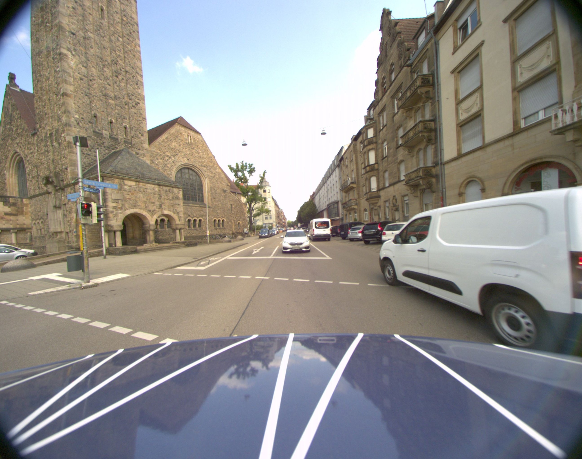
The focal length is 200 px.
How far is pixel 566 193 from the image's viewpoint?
11052 mm

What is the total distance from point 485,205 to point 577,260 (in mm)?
14092

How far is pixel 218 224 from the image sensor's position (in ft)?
124

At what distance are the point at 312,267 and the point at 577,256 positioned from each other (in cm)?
721

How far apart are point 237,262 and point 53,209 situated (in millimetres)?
21718

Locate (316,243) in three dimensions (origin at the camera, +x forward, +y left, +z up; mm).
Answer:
(20209, -2447, -1193)

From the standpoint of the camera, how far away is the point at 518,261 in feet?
7.15

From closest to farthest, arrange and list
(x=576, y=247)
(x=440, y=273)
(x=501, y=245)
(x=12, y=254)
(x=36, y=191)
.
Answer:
(x=576, y=247) → (x=501, y=245) → (x=440, y=273) → (x=12, y=254) → (x=36, y=191)

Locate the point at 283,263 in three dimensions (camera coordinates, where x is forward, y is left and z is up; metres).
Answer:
(10.07, 0.41, -1.54)

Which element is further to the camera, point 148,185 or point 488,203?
point 148,185

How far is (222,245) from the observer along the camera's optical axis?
22863 millimetres

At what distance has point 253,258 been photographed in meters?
12.6

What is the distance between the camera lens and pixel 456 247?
293cm

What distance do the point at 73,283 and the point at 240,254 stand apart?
833 centimetres

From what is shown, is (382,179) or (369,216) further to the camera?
(369,216)

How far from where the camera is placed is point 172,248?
1998cm

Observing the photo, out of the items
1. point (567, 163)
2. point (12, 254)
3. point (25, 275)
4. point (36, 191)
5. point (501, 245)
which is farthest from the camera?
point (36, 191)

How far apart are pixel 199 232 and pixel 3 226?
1922 centimetres

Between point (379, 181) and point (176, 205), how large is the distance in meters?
24.6

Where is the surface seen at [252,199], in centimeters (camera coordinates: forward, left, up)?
(6399, 1254, 1008)

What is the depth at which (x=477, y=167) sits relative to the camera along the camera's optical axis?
12.6 metres

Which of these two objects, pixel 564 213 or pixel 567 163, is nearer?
pixel 564 213

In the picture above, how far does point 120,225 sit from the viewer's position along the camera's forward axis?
17406 mm
